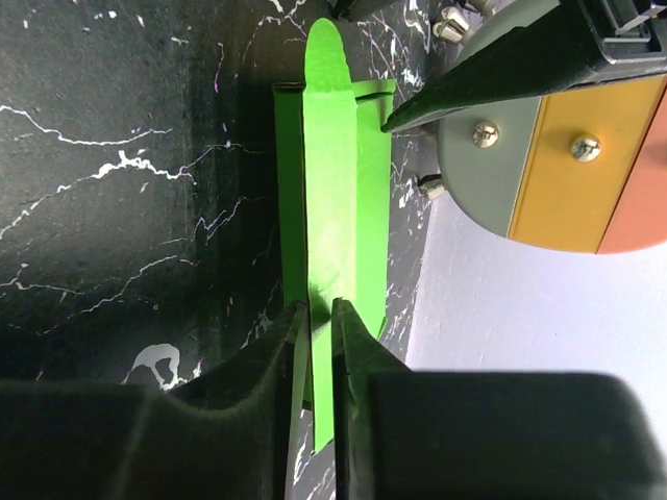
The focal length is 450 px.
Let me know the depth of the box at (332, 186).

146mm

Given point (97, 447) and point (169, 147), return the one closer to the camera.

Point (97, 447)

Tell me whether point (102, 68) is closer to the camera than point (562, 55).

Yes

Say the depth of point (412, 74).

337mm

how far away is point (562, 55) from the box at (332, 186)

77mm

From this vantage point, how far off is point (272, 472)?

72mm

